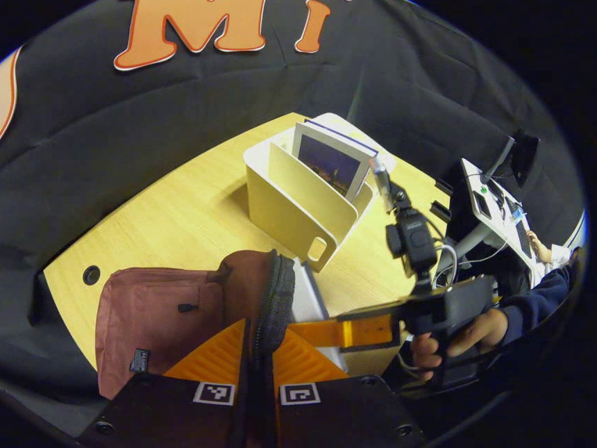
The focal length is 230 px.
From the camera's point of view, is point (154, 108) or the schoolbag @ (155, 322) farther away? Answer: point (154, 108)
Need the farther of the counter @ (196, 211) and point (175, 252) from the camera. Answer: the counter @ (196, 211)
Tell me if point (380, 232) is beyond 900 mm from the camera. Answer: no
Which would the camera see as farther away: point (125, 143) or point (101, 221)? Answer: point (101, 221)
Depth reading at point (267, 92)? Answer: 585 mm
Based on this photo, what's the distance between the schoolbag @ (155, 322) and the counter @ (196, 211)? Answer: 307 mm
